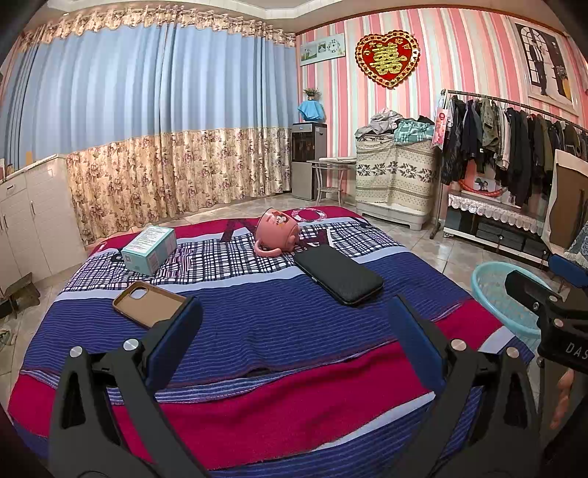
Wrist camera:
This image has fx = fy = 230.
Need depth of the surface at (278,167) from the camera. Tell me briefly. Roughly 3.02 m.
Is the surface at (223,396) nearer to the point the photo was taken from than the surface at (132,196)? yes
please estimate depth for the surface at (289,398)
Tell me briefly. It's roughly 0.17 m from the lens.
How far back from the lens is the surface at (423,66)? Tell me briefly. 1.64 m or so.
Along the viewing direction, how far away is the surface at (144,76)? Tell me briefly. About 1.51 m from the camera.
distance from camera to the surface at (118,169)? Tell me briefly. Around 1.67 m.
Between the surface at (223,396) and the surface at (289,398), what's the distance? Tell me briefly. approx 0.06 m
